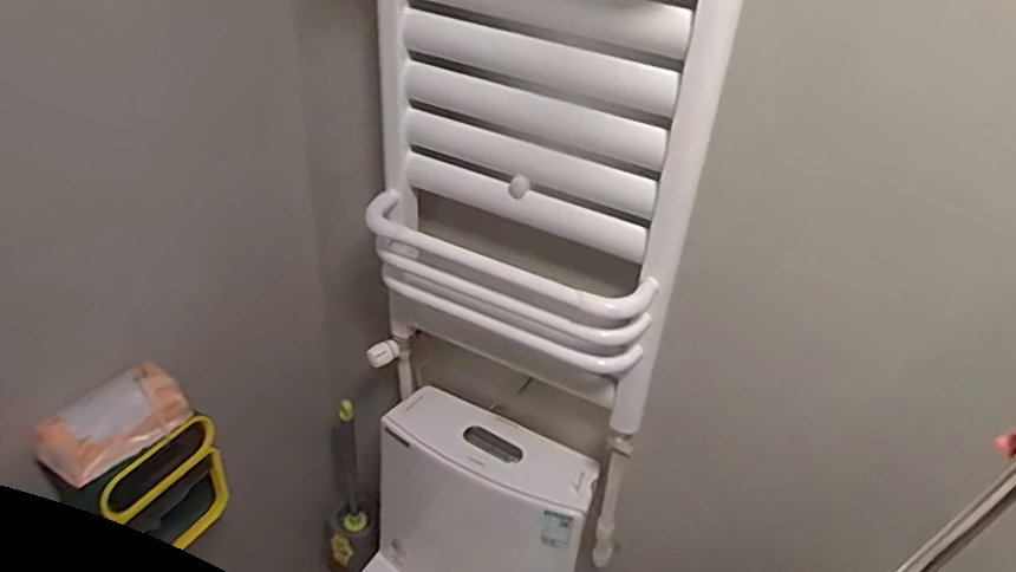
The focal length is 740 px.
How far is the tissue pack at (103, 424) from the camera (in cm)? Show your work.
Endpoints: (40, 463), (177, 381)
True size ≈ 20.1 cm
Size in pixels = √((177 − 40)² + (463 − 381)²) = 160 px
Depth = focal length × true size ÷ size in pixels = 740 × 20.1 ÷ 160 = 93.0 cm
